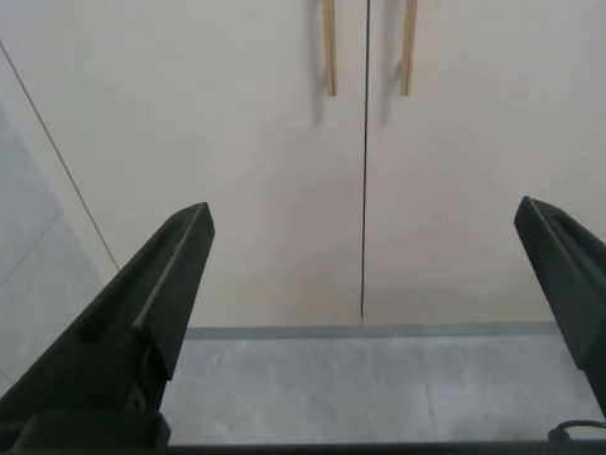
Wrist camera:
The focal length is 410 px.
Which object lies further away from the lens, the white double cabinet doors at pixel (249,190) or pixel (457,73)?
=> Measured from the camera, the farther of the white double cabinet doors at pixel (249,190) and pixel (457,73) is the white double cabinet doors at pixel (249,190).
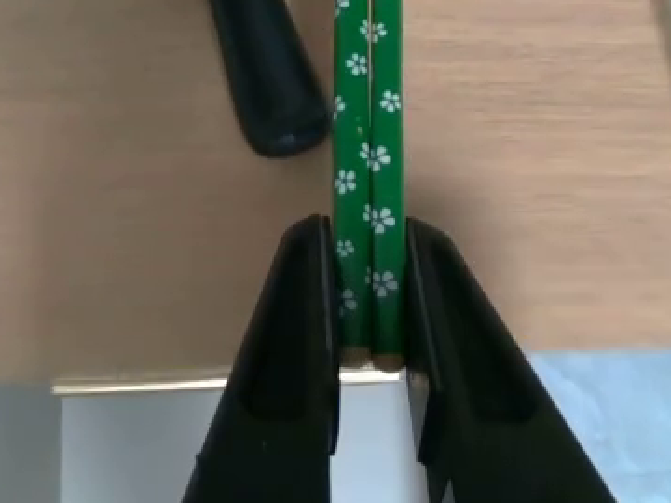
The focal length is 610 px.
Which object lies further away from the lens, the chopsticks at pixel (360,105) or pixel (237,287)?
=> Measured from the camera, the farther of the chopsticks at pixel (360,105) and pixel (237,287) is pixel (237,287).
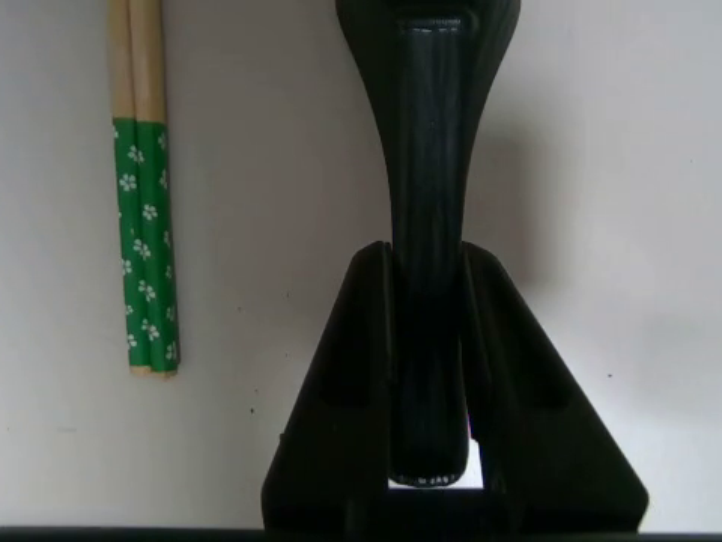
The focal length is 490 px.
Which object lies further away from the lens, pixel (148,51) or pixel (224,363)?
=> Measured from the camera, the farther of pixel (148,51) and pixel (224,363) is pixel (224,363).
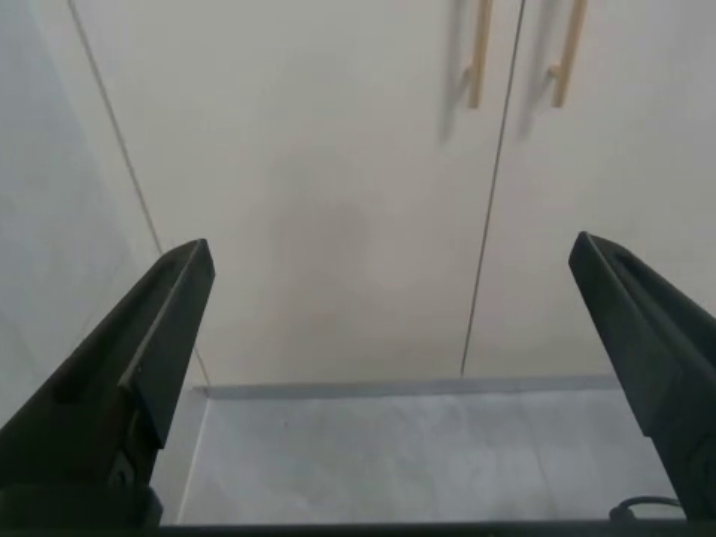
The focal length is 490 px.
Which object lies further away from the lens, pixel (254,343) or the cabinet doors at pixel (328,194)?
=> Measured from the camera, the farther of pixel (254,343) and the cabinet doors at pixel (328,194) is pixel (254,343).
